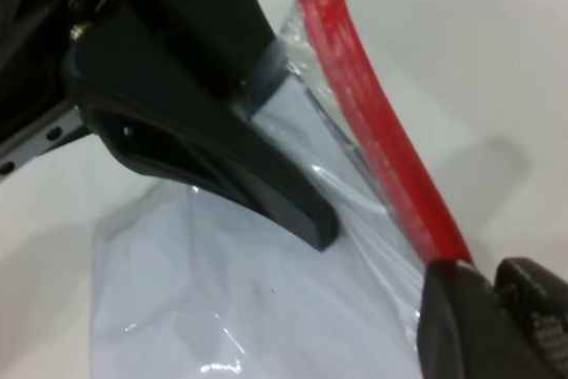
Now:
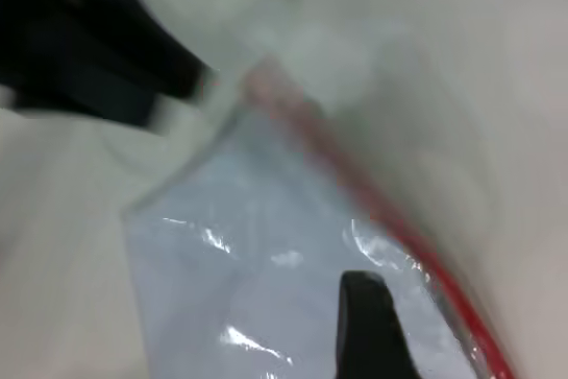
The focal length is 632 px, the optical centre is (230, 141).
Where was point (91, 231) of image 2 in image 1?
[54, 321]
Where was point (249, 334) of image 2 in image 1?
out of view
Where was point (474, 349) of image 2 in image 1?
out of view
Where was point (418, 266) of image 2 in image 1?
out of view
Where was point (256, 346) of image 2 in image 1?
out of view
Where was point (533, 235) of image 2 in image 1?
out of view
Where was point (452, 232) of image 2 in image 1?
out of view
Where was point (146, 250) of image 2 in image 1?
[111, 366]
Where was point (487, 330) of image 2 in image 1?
out of view
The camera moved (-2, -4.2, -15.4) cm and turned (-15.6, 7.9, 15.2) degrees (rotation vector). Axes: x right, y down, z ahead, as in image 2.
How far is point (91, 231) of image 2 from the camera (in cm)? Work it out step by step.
In image 1: (54, 321)
Lens distortion: small
With the camera's turn undone = (54, 321) rotated by (15.6, -7.9, -15.2) degrees = (-1, 200)
Disparity in x = -1 − 91 = -92 px
Pixels from centre = -1 − 230 = -231 px
Depth = (focal length × move right − pixels from centre × move ahead) ÷ disparity = (632 × (-2) − (-231) × (-15.4)) ÷ (-92) = (-1264 − 3557.4) ÷ (-92) = -4821.4 ÷ (-92) = 52.4 cm
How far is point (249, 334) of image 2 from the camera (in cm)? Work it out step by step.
In image 1: out of view, so can't triangulate
Estimated depth ≈ 41.7 cm
